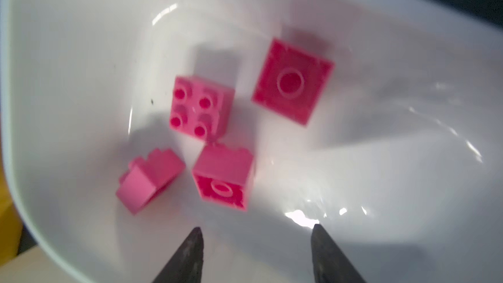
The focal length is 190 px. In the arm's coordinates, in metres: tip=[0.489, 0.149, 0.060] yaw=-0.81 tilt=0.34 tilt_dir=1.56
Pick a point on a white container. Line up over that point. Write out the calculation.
White container: pixel (404, 165)
Spot straight below the gripper: (266, 189)
Gap right in the image ≈ 0.080 m
Gap up in the image ≈ 0.026 m
Image right, in the arm's axes = (cos(yaw), sin(yaw)) = (cos(-0.81), sin(-0.81)) = (0.689, -0.724)
Image up, in the arm's axes = (-sin(yaw), cos(yaw)) = (0.724, 0.689)
Move = gap right × image right + gap up × image up = 0.080 × (0.689, -0.724) + 0.026 × (0.724, 0.689) = (0.074, -0.040) m
Target = tip + move = (0.489, 0.149) + (0.074, -0.040) = (0.563, 0.109) m
Distance to move = √(0.074² + (-0.040)²) = 0.084 m
Lined up before the move (within 0.02 m)? 0.084 ≥ 0.02, so no
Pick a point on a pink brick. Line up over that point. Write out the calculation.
Pink brick: pixel (295, 75)
Spot straight below the gripper: (266, 189)
Gap right in the image ≈ 0.017 m
Gap up in the image ≈ 0.072 m
Image right, in the arm's axes = (cos(yaw), sin(yaw)) = (cos(-0.81), sin(-0.81)) = (0.689, -0.724)
Image up, in the arm's axes = (-sin(yaw), cos(yaw)) = (0.724, 0.689)
Move = gap right × image right + gap up × image up = 0.017 × (0.689, -0.724) + 0.072 × (0.724, 0.689) = (0.064, 0.037) m
Target = tip + move = (0.489, 0.149) + (0.064, 0.037) = (0.553, 0.186) m
Distance to move = √(0.064² + 0.037²) = 0.074 m
Lined up before the move (within 0.02 m)? 0.074 ≥ 0.02, so no
